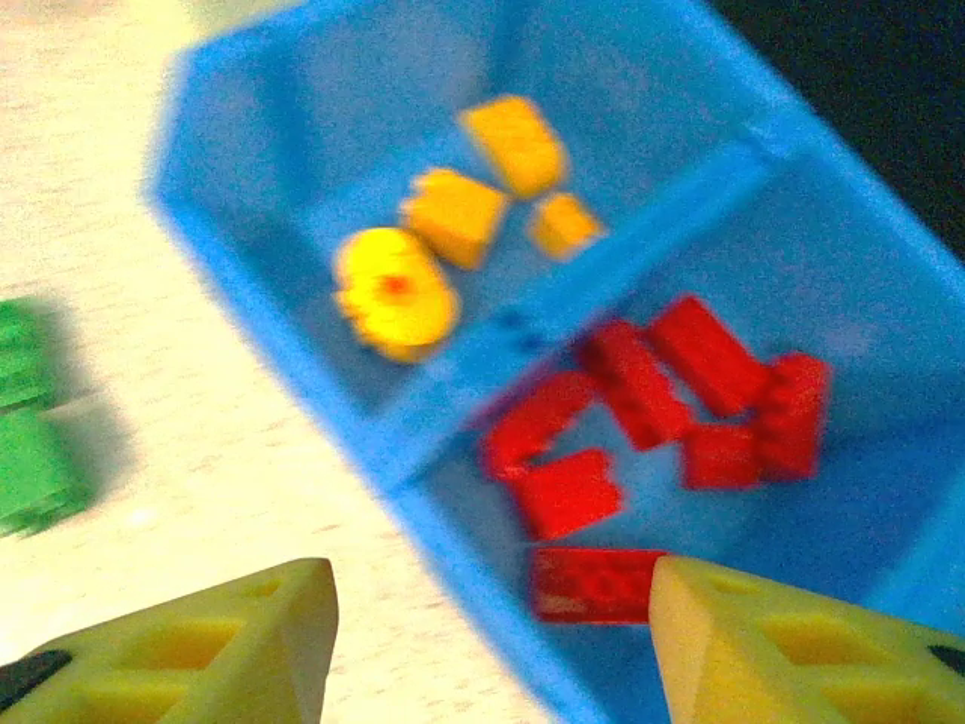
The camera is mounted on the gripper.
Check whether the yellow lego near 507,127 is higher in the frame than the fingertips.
Yep
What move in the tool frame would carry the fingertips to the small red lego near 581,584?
Right by 4 centimetres, down by 13 centimetres, forward by 12 centimetres
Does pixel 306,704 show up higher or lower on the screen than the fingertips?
Lower
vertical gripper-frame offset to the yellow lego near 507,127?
Up by 5 centimetres
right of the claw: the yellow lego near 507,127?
Yep
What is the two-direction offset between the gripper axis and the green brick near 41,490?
Left by 18 centimetres, down by 7 centimetres
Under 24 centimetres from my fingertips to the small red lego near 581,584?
Yep
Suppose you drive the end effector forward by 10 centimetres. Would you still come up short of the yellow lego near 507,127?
Yep
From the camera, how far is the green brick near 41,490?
23 centimetres
